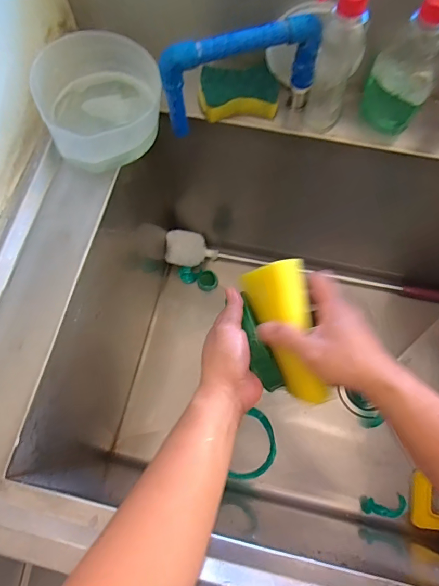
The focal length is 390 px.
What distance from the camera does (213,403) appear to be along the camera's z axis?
36.8 cm

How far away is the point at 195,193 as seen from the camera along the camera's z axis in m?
0.95

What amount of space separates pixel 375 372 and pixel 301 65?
1.145 ft

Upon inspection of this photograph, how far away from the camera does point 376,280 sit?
0.83 meters

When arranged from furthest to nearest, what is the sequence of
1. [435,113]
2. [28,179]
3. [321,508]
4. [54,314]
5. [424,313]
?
[424,313] → [321,508] → [435,113] → [28,179] → [54,314]

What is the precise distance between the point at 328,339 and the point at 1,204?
15.39 inches

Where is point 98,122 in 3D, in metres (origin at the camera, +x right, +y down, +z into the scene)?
(-0.153, -0.216, 0.496)

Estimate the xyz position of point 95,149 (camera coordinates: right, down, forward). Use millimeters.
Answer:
(-141, -164, 448)

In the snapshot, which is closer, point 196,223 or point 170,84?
point 170,84

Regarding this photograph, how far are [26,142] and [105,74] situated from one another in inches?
5.16

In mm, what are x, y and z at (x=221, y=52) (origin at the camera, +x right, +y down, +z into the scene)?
(2, -248, 405)

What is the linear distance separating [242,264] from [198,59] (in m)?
0.50

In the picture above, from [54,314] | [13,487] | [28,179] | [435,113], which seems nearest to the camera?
[13,487]

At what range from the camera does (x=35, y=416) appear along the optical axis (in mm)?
403

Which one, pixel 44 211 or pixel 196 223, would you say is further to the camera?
pixel 196 223

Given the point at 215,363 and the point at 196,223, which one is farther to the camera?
the point at 196,223

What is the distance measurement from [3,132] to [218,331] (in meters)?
0.33

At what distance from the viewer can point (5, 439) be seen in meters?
0.38

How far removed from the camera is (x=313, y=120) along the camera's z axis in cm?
49.1

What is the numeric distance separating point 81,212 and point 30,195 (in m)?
0.06

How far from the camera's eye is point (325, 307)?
391mm

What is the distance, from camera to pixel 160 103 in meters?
0.49

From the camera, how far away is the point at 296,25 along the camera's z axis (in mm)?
403
